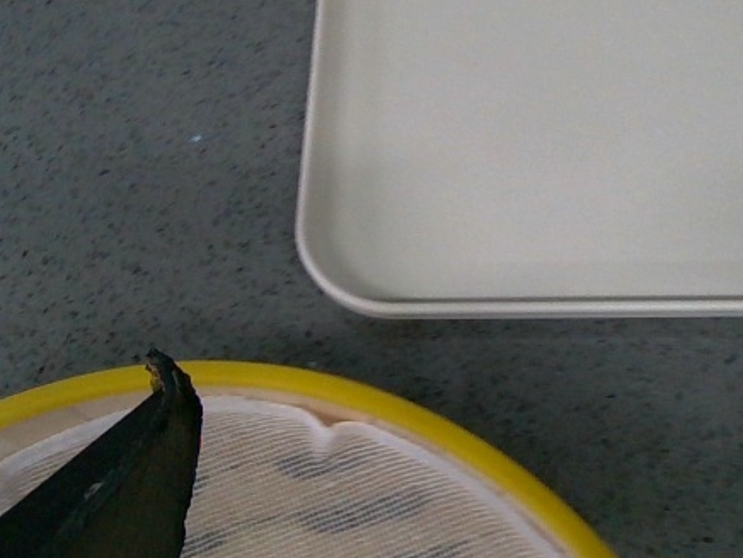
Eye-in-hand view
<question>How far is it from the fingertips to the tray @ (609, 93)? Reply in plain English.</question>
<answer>The Euclidean distance from the gripper fingertips to the tray @ (609, 93) is 22.2 centimetres.</answer>
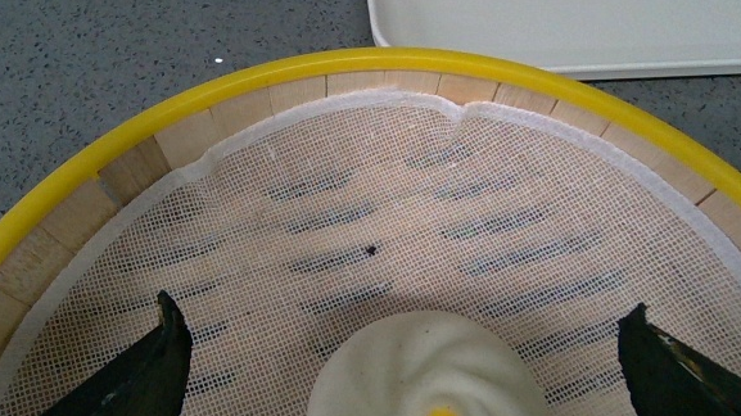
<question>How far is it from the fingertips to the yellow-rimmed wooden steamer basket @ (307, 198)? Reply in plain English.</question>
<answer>The Euclidean distance from the gripper fingertips to the yellow-rimmed wooden steamer basket @ (307, 198) is 6.9 centimetres.</answer>
